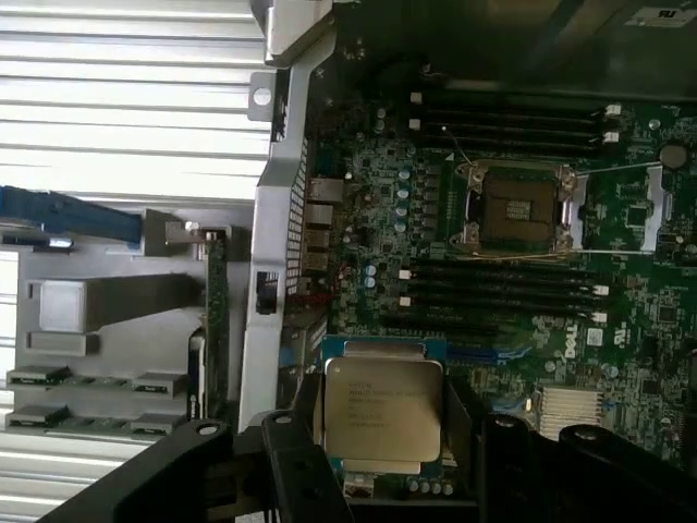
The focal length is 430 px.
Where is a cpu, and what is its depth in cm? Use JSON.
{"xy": [383, 412], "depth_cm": 13.5}
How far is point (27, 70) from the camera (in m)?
0.384
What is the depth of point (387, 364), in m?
0.136
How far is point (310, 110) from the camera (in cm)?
27.2
